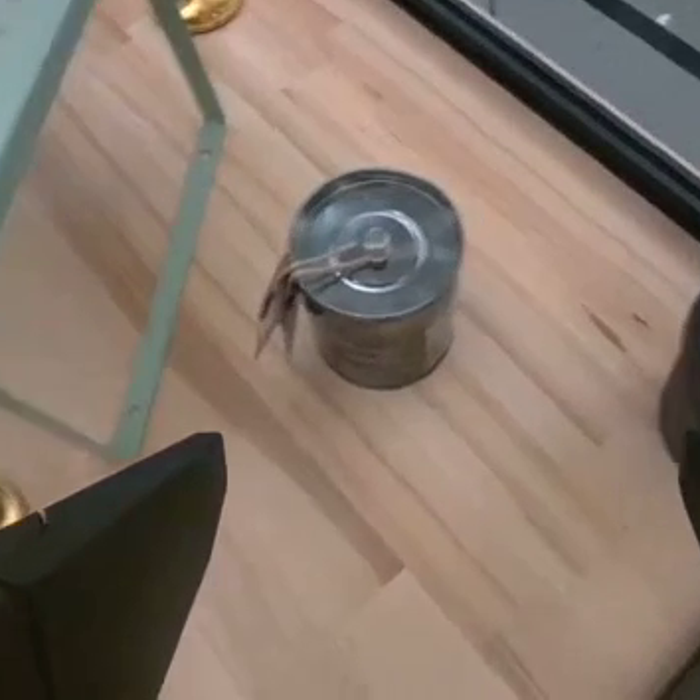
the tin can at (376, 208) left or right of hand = left
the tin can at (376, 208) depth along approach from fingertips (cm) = 19.5
